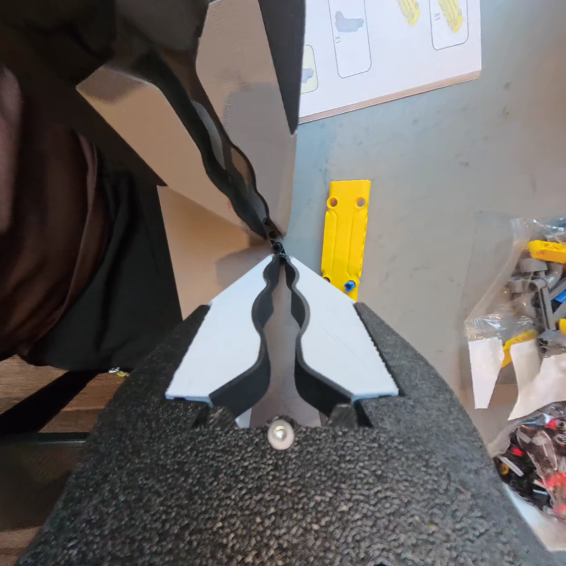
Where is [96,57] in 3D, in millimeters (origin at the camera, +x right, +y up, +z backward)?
(-58, 70, -73)

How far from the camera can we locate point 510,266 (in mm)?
148

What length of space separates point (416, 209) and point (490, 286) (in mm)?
69

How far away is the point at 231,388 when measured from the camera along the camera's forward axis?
65 millimetres

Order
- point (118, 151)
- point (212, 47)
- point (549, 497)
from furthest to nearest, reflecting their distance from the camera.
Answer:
1. point (549, 497)
2. point (118, 151)
3. point (212, 47)

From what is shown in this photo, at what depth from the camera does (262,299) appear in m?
0.100

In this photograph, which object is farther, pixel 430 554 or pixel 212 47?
pixel 212 47

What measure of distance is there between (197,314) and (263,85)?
84 mm

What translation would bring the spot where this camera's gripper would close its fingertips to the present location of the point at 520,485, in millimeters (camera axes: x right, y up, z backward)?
(176, -164, -23)

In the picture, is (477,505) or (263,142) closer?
(477,505)

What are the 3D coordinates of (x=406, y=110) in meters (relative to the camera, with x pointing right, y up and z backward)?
(0.072, 0.100, -0.138)

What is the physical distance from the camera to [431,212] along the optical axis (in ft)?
0.488

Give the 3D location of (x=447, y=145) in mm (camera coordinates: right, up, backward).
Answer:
(98, 81, -140)

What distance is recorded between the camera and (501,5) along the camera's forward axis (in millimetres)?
125

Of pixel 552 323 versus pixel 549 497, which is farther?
pixel 549 497

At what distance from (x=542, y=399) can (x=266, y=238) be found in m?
0.197

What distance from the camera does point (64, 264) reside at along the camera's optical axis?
23.2 cm

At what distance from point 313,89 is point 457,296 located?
6.22 inches

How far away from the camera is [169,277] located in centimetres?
26.6

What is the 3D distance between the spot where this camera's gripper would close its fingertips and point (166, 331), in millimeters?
192

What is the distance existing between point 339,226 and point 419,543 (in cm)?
13.1

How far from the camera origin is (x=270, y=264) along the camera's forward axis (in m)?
0.125

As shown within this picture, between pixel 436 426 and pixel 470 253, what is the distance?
0.137 m

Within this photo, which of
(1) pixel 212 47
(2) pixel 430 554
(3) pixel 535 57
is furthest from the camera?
(3) pixel 535 57

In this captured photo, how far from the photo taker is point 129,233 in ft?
0.868

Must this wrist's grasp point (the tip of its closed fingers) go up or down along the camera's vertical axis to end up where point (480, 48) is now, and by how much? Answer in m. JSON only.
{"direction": "up", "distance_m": 0.113}

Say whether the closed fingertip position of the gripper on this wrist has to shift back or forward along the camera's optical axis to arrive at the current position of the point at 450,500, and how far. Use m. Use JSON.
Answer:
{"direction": "back", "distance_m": 0.110}
